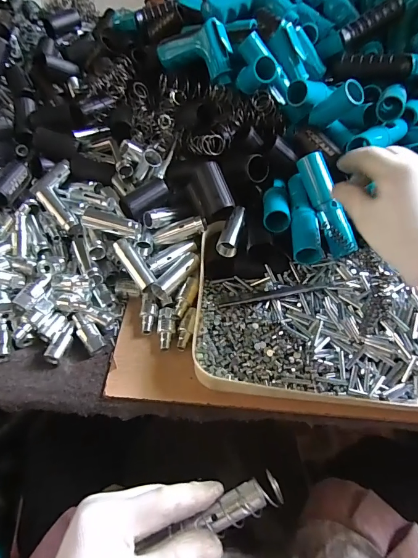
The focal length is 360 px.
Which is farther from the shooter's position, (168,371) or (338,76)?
(338,76)

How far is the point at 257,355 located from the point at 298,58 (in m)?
0.393

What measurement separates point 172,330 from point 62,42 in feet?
1.927

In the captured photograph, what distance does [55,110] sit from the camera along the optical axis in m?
0.547

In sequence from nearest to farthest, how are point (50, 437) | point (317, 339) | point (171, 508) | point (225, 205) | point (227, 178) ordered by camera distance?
1. point (171, 508)
2. point (317, 339)
3. point (225, 205)
4. point (227, 178)
5. point (50, 437)

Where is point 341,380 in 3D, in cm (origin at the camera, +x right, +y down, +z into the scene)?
(12.9, 9.9, 35.1)

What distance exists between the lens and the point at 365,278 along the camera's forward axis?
399 millimetres

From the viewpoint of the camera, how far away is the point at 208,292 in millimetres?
433

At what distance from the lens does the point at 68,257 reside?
48.5 centimetres

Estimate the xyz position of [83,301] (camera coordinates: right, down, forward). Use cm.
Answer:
(-14.4, 2.6, 41.4)

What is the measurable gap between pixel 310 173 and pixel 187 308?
209 millimetres

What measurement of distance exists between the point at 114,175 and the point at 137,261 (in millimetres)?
160

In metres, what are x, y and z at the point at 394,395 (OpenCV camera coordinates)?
(0.175, 0.110, 0.341)

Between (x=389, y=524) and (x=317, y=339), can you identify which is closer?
(x=317, y=339)

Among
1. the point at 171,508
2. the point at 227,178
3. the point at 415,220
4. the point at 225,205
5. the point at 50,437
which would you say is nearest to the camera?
the point at 171,508

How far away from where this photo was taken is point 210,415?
0.381 metres

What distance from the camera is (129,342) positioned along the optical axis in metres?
0.415

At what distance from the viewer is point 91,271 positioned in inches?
17.40

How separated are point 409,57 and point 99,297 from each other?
501 millimetres

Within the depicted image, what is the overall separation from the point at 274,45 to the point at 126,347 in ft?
1.385

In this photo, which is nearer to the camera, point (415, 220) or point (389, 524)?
point (415, 220)

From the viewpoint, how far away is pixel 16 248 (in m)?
0.457

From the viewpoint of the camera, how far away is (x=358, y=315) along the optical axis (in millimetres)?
381
